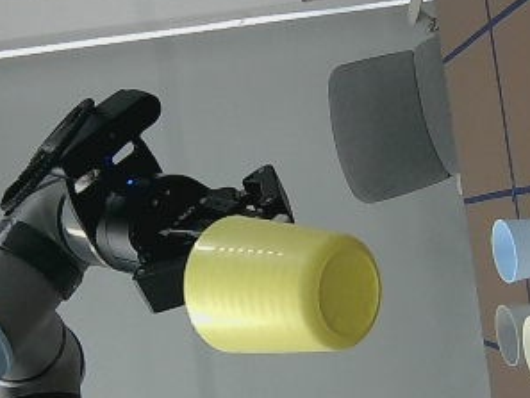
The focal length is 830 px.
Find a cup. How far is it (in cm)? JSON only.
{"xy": [277, 288], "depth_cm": 49.9}
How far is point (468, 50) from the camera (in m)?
1.270
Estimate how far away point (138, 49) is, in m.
2.636
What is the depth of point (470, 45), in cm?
125.8
